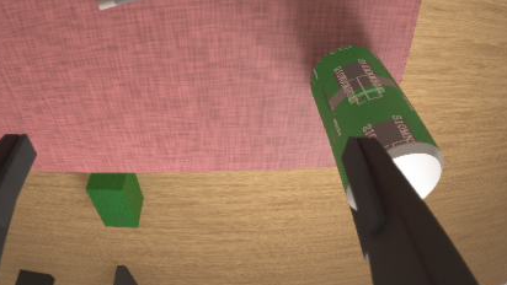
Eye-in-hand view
Operator: Would the can remain out ahead of the end effector after it moves 10 cm forward? (Y/N)
Robot: N
Operator: The can, left or right of the fingertips, and how much (cm)?
Robot: Best guess: 10.3 cm to the right.
Operator: Give me the side offset to the spot at (283, 125), measured from the fingertips. [cm]
Robot: 7.0 cm to the right to line up with the spot at (283, 125).
Operator: Along the approach axis only, how far from the fingertips to the spot at (283, 125) (cm)?
Robot: About 16.5 cm.
